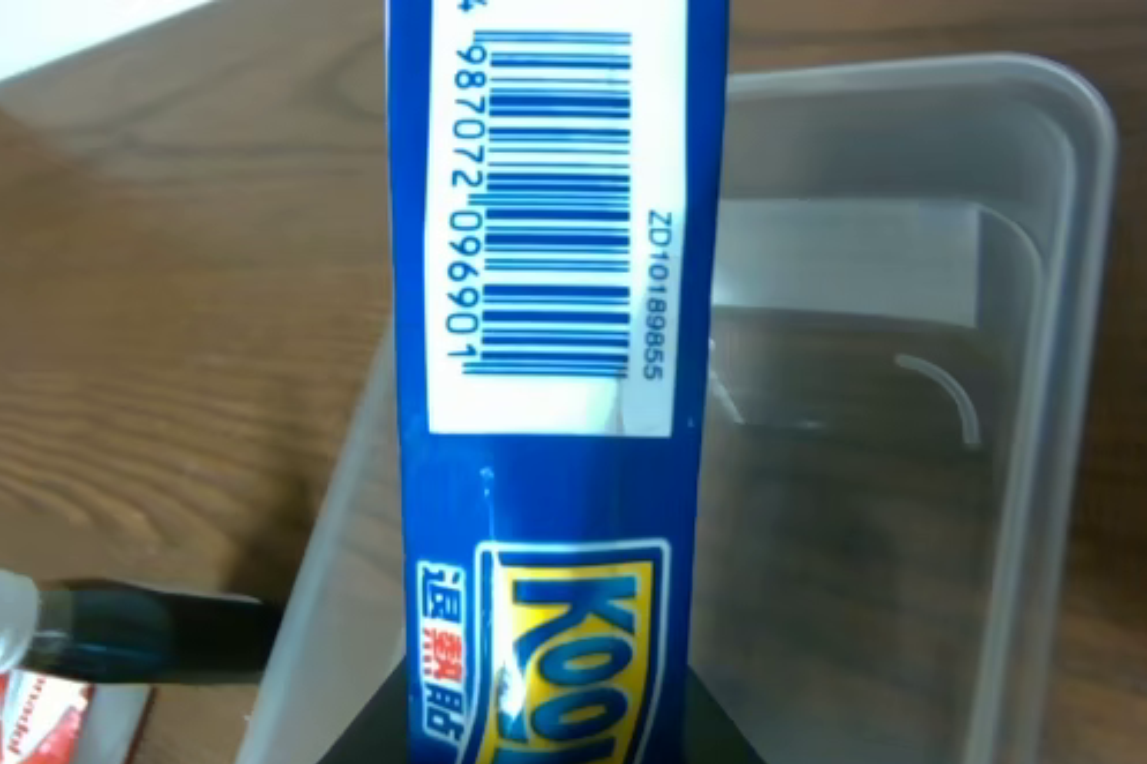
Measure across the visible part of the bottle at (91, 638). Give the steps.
True span ~ 3.1 cm
Endpoints: (90, 682), (94, 580)
Span in the image = sqrt((94 - 90)**2 + (682 - 580)**2) = 102 px
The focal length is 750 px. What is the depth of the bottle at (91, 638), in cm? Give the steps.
Depth = focal length * true span / span in the image = 750 * 3.1 / 102 = 22.8 cm
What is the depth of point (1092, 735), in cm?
16.6
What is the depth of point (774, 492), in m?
0.216
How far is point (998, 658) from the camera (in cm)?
17.8
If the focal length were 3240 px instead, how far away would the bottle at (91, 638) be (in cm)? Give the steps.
Depth = focal length * true span / span in the image = 3240 * 3.1 / 102 = 98.5 cm
